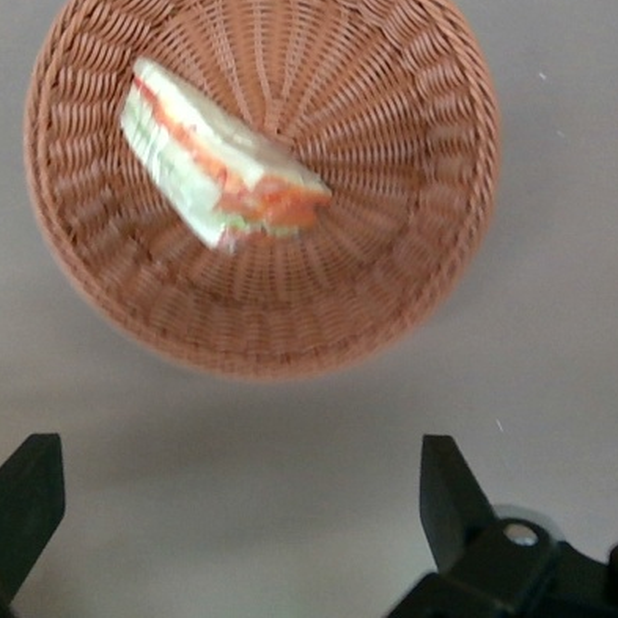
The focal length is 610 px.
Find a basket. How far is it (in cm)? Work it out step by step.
Location: (282, 8)
Edges: (25, 141), (497, 141)
Span in pixels = 497 - 25 = 472 px
Actual span ≈ 28.8 cm
Depth = focal length * actual span / span in pixels = 610 * 28.8 / 472 = 37.2 cm
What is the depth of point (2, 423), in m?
0.494
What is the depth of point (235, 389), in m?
0.486
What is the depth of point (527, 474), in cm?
51.1
